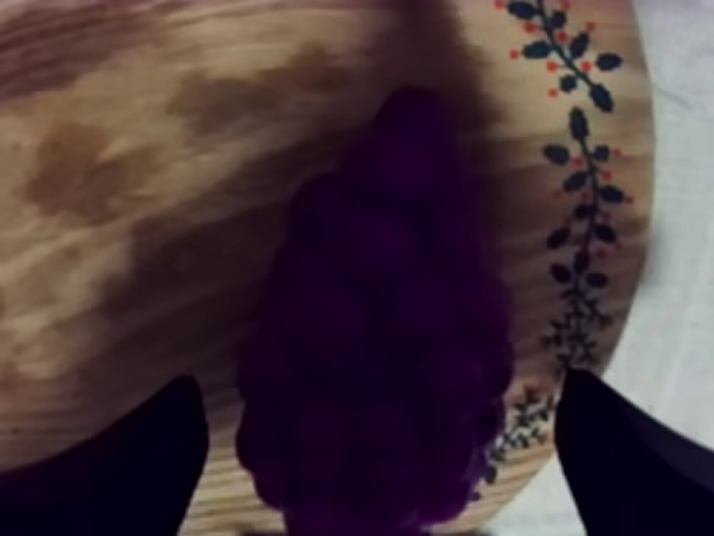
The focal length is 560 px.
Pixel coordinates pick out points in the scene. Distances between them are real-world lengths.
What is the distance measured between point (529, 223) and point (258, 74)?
0.253 ft

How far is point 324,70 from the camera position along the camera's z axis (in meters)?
0.125

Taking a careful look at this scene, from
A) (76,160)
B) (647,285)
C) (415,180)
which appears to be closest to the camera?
(415,180)

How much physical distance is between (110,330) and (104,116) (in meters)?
0.059

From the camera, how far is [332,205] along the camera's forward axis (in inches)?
4.33

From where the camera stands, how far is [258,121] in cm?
12.9

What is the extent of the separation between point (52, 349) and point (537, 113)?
151mm

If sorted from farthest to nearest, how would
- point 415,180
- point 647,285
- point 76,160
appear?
point 647,285
point 76,160
point 415,180

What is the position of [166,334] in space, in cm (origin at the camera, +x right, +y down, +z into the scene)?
(-5.3, 1.8, 14.7)

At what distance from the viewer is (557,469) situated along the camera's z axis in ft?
0.575

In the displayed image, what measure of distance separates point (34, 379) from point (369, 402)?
0.112 m

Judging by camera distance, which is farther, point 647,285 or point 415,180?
point 647,285

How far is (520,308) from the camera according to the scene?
0.475 ft

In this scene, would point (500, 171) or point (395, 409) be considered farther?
point (500, 171)

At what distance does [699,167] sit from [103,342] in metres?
0.181

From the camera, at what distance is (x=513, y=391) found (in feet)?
0.499

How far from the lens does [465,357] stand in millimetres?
106

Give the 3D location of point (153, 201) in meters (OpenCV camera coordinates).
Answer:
(-0.052, -0.017, 0.135)

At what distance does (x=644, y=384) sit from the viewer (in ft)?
0.541

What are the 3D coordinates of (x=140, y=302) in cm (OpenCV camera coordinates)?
(-5.9, 0.9, 14.4)

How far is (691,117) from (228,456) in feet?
0.563

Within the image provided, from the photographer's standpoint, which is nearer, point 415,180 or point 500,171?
point 415,180

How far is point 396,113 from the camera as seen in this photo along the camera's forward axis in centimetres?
11.1
